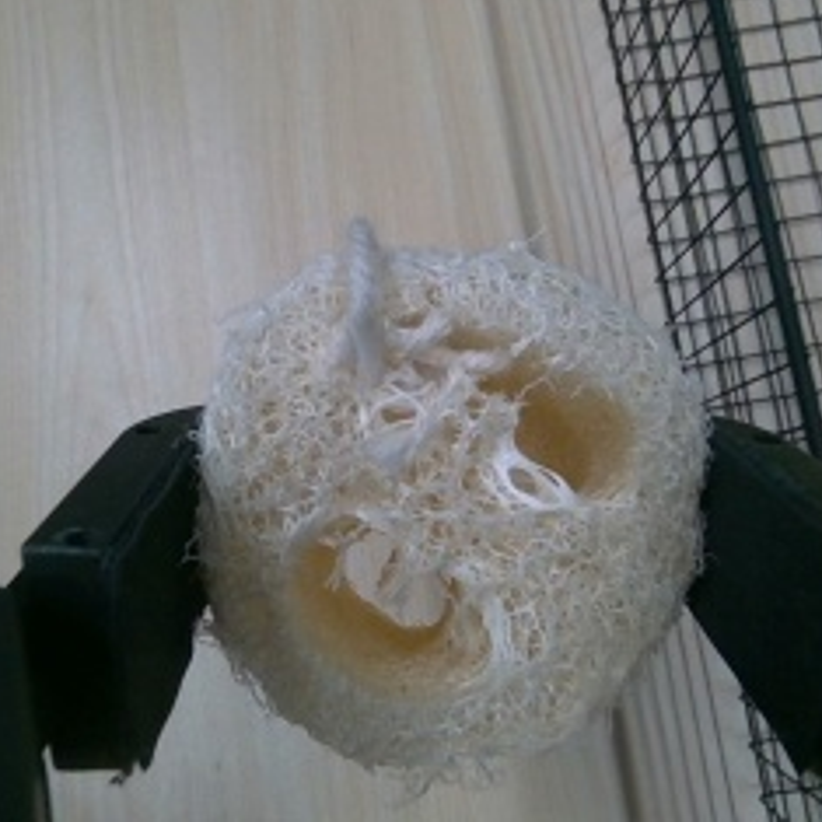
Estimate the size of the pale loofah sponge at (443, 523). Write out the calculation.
Real span ~ 5.1 cm
Endpoints: (400, 772), (491, 251)
Span in pixels = sqrt((491 - 400)**2 + (772 - 251)**2) = 529 px
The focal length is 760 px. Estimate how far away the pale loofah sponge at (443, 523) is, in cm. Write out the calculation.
Distance = focal length * real span / span in pixels = 760 * 5.1 / 529 = 7.3 cm
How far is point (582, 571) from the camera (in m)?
0.071
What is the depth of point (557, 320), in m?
0.069
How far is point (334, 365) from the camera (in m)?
0.070
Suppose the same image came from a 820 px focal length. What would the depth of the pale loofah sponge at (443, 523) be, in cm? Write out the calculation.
Distance = focal length * real span / span in pixels = 820 * 5.1 / 529 = 7.9 cm
